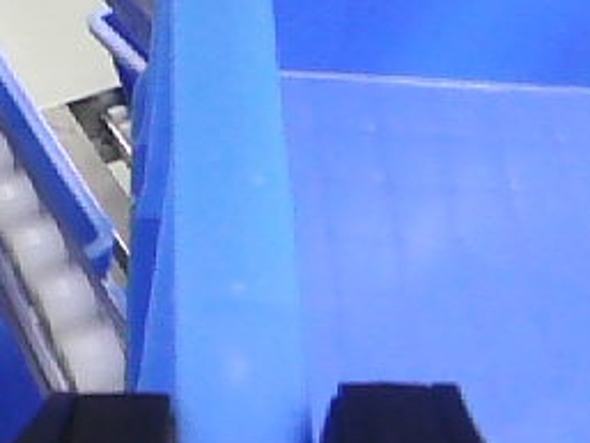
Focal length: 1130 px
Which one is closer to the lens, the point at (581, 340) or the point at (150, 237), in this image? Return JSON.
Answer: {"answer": "point at (150, 237)"}
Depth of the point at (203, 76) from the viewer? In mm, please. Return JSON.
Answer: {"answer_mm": 142}
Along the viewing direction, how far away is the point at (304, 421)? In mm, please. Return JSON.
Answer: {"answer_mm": 118}
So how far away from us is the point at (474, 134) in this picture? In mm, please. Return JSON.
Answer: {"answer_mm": 397}
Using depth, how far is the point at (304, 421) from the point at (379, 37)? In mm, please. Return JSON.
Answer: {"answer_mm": 271}
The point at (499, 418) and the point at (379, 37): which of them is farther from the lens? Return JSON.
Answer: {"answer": "point at (379, 37)"}
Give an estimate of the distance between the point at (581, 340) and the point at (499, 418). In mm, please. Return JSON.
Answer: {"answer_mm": 44}
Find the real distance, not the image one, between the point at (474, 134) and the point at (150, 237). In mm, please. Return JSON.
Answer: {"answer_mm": 183}
